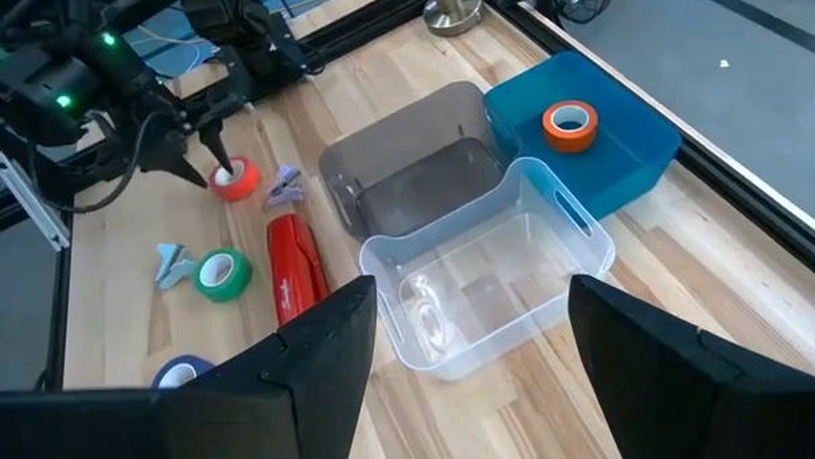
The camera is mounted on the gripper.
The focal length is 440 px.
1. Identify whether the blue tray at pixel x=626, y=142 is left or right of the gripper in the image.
Right
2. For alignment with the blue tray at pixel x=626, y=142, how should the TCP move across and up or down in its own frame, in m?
0.201 m to the right, then 0.038 m down
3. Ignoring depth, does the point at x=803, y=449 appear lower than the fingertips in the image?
Yes
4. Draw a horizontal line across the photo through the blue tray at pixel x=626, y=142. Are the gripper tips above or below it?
Below
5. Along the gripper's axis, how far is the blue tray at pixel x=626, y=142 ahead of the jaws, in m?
Around 0.393 m
